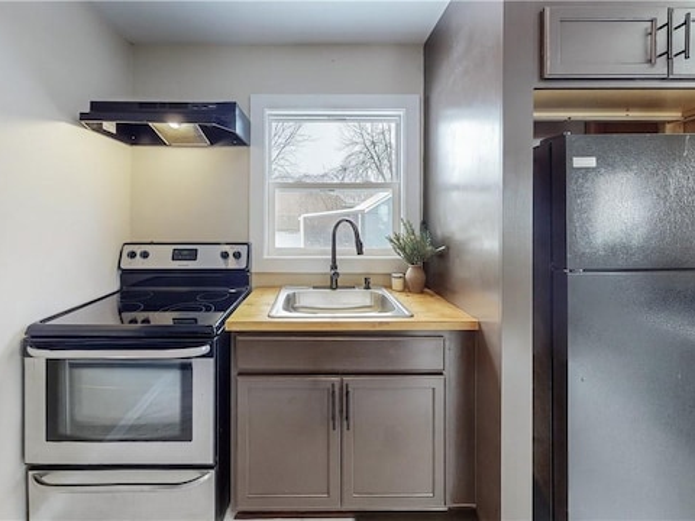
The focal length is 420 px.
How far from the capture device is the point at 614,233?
1354 mm

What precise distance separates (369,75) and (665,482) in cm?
230

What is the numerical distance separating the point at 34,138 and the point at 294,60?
1390 millimetres

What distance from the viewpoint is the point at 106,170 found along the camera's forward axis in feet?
7.14

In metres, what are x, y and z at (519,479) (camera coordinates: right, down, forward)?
(0.58, 0.74, 1.41)

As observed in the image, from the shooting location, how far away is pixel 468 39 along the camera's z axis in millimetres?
1695

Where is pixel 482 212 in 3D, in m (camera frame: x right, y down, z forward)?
(0.51, -0.18, 1.57)

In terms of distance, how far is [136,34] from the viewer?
7.60 ft

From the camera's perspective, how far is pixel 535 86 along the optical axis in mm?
1362

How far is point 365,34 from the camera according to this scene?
2301mm

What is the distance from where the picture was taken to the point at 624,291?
4.48 ft

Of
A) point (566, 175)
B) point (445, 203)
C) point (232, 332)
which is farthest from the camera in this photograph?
point (445, 203)

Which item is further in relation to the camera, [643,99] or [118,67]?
[118,67]

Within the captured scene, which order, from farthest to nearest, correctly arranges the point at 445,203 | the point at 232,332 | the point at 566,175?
the point at 445,203 > the point at 232,332 > the point at 566,175

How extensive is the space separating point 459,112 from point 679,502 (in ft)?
5.45

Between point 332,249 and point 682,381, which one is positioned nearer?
point 682,381

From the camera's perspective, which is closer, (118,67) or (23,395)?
(23,395)

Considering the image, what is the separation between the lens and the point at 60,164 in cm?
177

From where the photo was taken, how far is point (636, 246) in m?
1.36

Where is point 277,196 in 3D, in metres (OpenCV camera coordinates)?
(-0.42, -0.38, 2.52)

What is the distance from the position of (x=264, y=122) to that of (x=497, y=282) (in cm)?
166

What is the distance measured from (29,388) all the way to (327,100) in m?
1.94

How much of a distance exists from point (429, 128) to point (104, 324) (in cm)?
186
